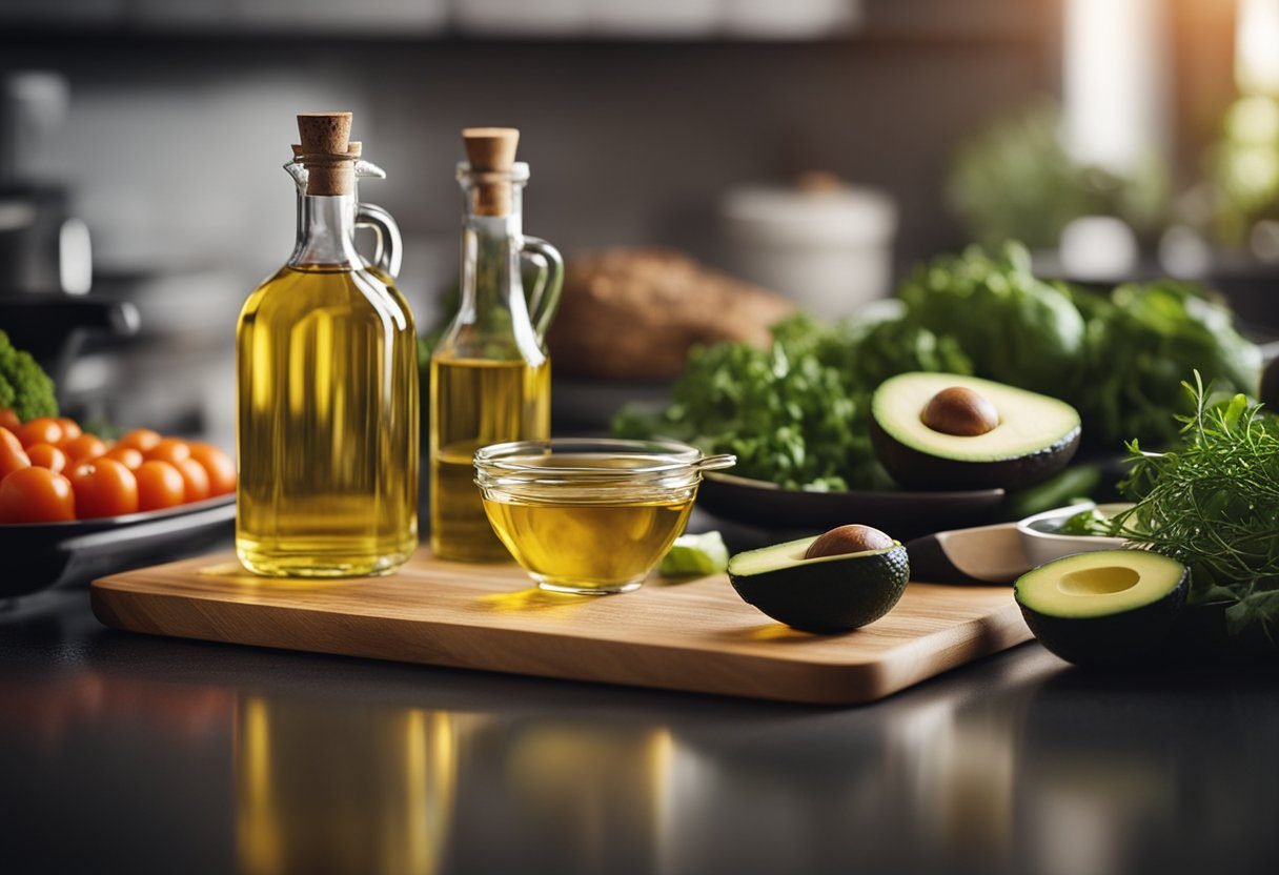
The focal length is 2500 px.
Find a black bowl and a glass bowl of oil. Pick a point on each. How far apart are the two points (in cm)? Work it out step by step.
Black bowl: at (846, 508), depth ≈ 128.7 cm
Glass bowl of oil: at (590, 507), depth ≈ 118.9 cm
Gap in the image plane ≈ 13.0 cm
Depth gap = 128.7 - 118.9 = 9.8 cm
Distance = √(gap in the image plane² + depth gap²) = √(13.0² + 9.8²) = 16.3 cm
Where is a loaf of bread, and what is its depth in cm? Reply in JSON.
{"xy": [651, 312], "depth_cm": 209.1}
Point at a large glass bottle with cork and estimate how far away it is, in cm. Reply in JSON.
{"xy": [327, 389], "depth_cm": 121.9}
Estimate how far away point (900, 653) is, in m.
1.096
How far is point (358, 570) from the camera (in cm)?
124.2
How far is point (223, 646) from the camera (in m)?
1.186
